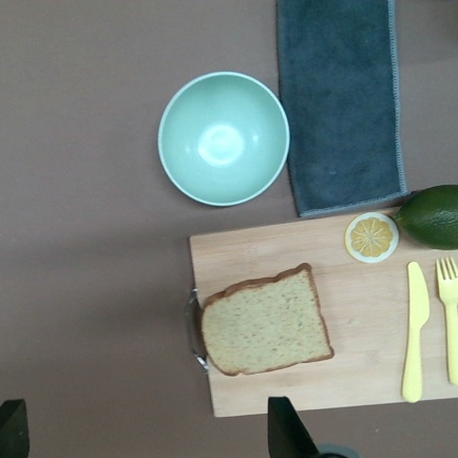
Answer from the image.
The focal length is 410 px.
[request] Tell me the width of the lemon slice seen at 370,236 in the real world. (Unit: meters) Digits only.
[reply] 0.06
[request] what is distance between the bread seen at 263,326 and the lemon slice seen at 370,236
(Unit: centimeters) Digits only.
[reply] 16
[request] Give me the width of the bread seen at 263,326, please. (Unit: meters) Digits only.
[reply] 0.14
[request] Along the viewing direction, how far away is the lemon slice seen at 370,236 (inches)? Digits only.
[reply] 18
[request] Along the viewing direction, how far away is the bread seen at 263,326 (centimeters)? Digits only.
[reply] 48
